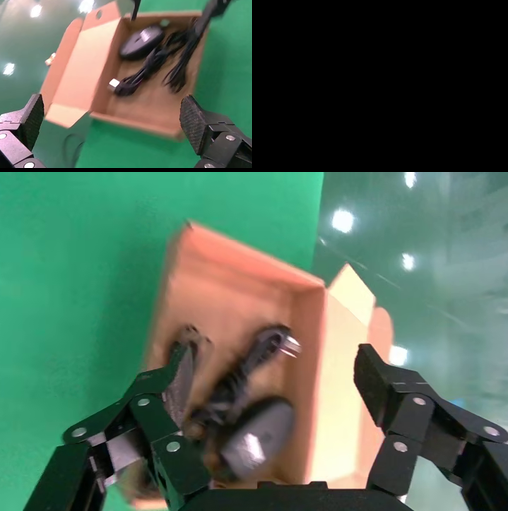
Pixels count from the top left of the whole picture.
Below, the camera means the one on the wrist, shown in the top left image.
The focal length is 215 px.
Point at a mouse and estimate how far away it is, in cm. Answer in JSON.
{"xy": [140, 41], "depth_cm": 46.0}
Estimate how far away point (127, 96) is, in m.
0.46
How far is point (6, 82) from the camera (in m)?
1.92
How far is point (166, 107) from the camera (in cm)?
41.1
